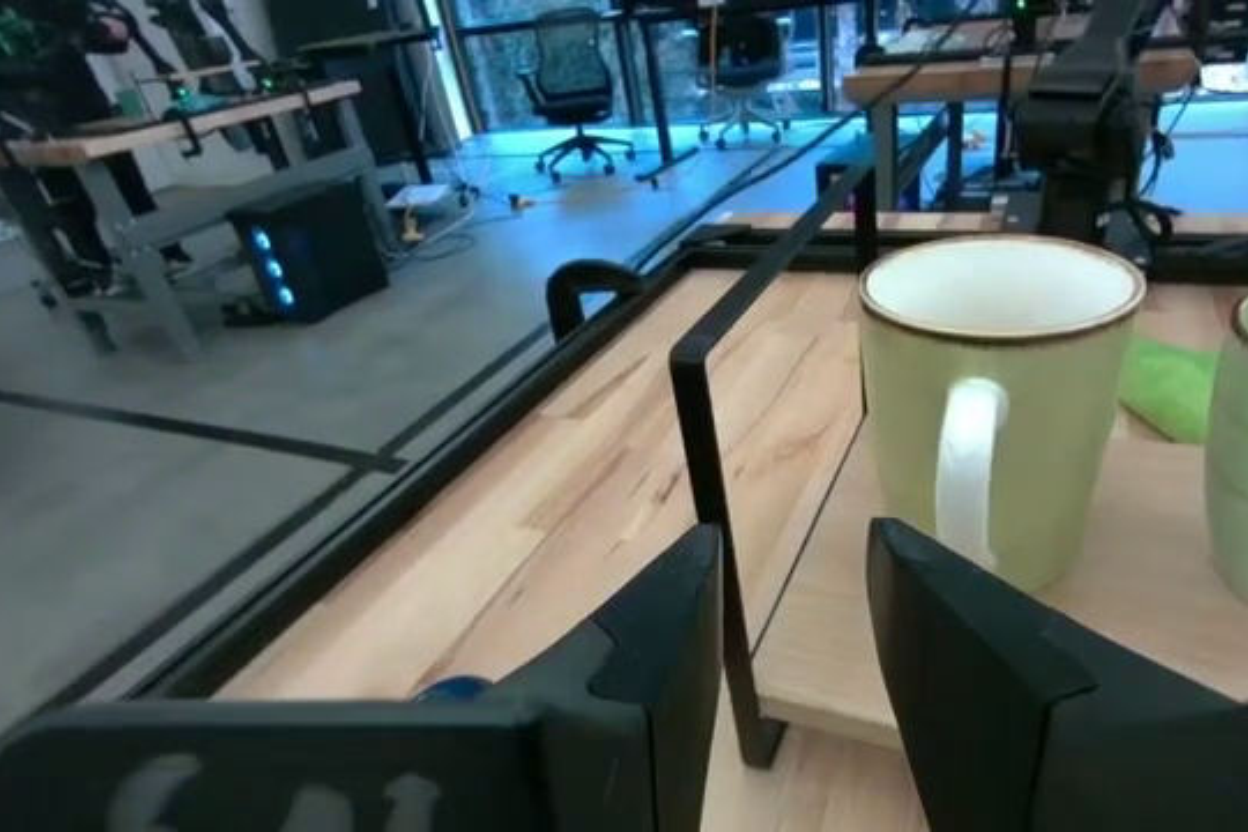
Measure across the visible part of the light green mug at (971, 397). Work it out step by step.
Physical span ~ 8.6 cm
Edges: (865, 373), (1110, 430)
Span in the image = sqrt((1110 - 865)**2 + (430 - 373)**2) = 252 px
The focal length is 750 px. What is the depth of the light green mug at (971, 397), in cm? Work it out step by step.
Depth = focal length * physical span / span in the image = 750 * 8.6 / 252 = 25.6 cm
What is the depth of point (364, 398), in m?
2.563
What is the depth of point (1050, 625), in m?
0.071
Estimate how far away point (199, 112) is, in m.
2.893
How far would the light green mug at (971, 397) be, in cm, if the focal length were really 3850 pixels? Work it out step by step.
Depth = focal length * physical span / span in the image = 3850 * 8.6 / 252 = 131.4 cm
